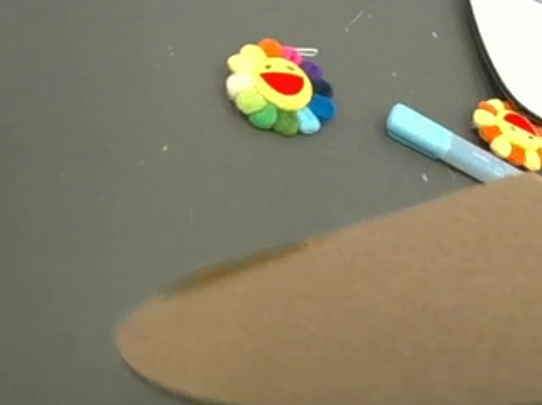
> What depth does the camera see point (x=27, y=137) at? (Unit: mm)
~356 millimeters
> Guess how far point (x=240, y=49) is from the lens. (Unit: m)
~0.458 meters
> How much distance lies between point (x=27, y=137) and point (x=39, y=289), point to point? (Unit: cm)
~9.1 centimeters
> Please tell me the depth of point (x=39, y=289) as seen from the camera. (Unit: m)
~0.302 meters
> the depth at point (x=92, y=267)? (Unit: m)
~0.317 meters
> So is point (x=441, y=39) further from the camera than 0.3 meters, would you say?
yes
